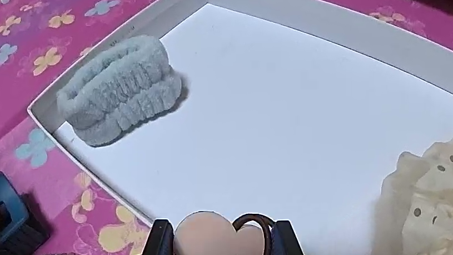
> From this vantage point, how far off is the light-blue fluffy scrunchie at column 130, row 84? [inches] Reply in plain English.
Measured from the camera, the light-blue fluffy scrunchie at column 130, row 84 is 8.4 inches away.
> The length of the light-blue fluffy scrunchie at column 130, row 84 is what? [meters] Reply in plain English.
At full length, the light-blue fluffy scrunchie at column 130, row 84 measures close to 0.077 meters.
